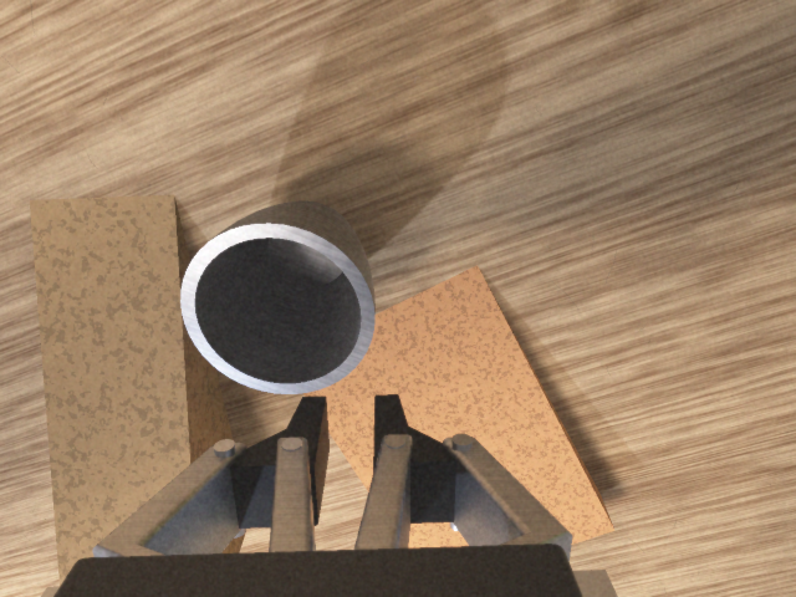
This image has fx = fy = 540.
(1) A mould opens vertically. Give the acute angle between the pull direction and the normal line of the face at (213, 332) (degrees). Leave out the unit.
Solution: 87
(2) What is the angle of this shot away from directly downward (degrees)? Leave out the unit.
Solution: 27
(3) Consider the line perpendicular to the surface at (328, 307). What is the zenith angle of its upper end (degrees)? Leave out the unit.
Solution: 76
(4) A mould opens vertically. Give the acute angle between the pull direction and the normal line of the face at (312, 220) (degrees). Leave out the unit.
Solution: 84
